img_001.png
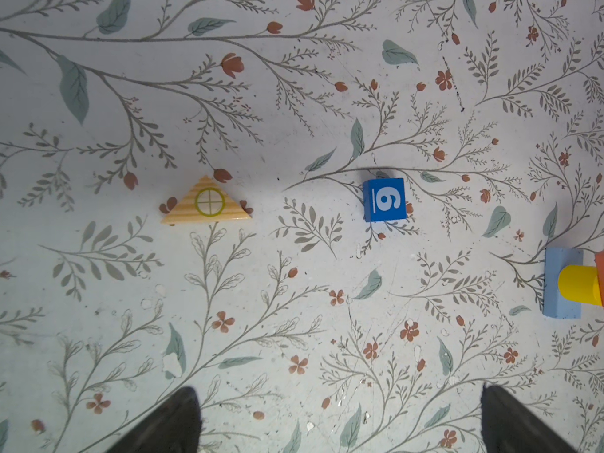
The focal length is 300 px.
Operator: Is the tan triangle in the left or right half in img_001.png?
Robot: left
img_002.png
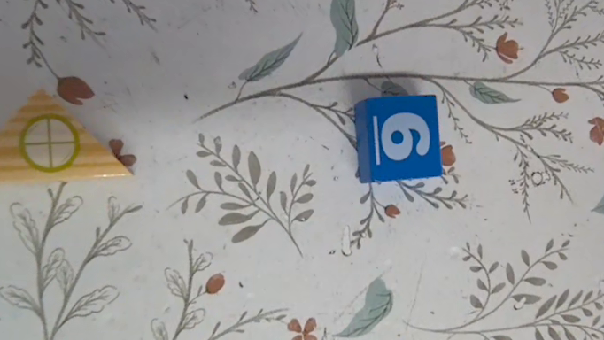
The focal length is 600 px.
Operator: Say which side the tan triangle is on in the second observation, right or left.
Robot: left
